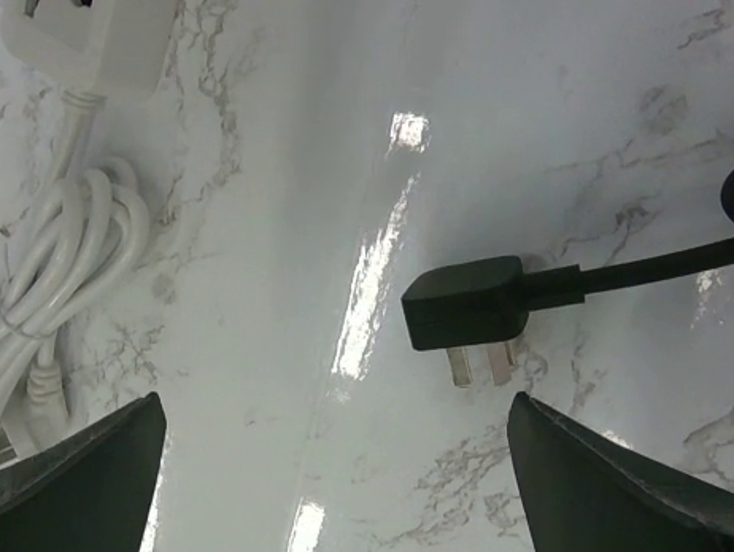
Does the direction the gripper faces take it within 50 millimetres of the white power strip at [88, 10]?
No
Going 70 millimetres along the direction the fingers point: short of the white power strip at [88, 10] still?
Yes
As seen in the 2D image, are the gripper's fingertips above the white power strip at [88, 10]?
No
